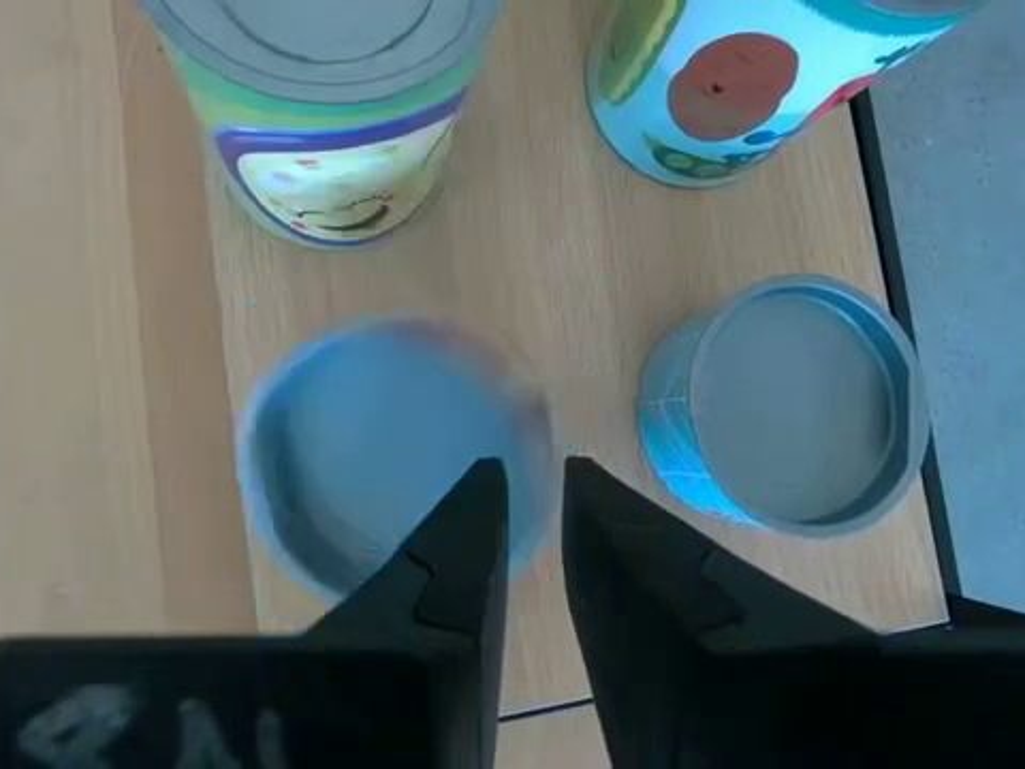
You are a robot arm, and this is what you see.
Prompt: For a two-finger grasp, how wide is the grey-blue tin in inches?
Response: 2.7 in

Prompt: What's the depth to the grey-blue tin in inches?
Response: 6.7 in

